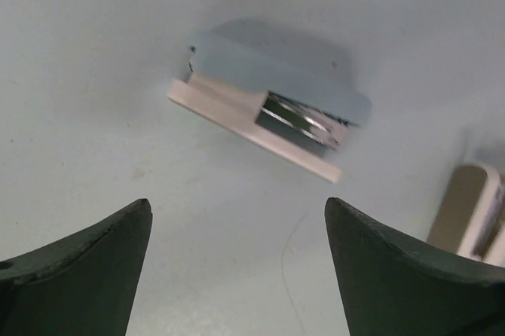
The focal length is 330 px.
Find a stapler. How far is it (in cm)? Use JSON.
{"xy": [265, 72], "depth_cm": 15.6}
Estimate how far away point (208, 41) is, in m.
0.150
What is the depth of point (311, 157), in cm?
17.1
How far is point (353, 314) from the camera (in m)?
0.114
